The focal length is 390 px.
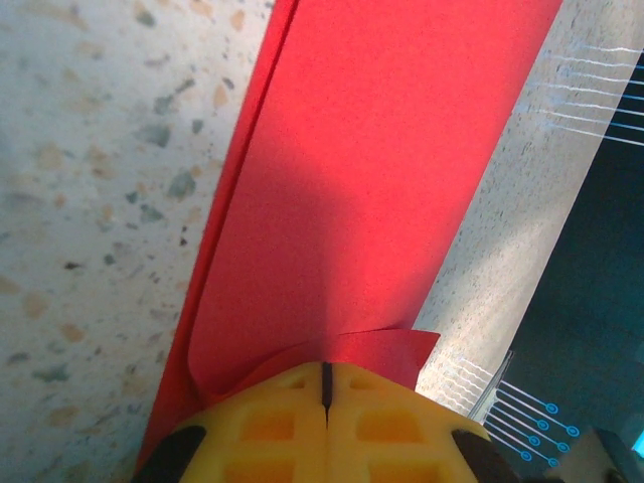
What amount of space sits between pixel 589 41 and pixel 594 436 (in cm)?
18.8

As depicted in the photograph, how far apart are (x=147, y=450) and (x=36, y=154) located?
0.160 feet

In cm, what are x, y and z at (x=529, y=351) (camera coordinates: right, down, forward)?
(34.8, 18.6, 65.2)

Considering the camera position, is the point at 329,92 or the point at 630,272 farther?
the point at 630,272

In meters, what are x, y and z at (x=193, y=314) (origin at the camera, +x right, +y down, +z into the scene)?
(-0.019, 0.011, 0.058)

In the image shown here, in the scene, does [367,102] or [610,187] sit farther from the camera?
[610,187]

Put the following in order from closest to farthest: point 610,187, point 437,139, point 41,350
1. point 41,350
2. point 437,139
3. point 610,187

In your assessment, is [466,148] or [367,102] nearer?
[367,102]

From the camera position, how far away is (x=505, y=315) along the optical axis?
1.232 feet

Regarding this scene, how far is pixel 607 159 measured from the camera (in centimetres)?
54.9

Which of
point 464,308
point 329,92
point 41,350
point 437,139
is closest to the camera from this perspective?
point 41,350

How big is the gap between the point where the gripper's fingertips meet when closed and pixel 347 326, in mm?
15

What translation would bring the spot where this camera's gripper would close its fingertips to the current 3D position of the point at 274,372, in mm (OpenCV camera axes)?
(-11, -7, -11)

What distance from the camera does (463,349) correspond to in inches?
10.24

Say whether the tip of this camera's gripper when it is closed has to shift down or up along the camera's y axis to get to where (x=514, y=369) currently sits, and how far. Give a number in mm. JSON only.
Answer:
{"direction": "down", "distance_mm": 188}

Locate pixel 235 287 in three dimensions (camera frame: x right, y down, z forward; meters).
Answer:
(-0.014, 0.007, 0.063)

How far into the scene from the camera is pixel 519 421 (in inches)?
26.67

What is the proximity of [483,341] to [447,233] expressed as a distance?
0.232 metres

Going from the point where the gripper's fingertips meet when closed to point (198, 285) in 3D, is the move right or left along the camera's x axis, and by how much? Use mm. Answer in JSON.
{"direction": "left", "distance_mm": 19}

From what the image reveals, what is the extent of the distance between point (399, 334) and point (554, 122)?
163mm

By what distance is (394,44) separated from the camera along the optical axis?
71 mm

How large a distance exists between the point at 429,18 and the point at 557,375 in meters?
0.713

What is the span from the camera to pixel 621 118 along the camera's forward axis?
53.1 centimetres

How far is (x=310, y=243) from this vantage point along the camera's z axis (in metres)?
0.075

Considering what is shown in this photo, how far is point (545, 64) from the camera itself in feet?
0.503

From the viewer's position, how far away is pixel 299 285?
0.077m
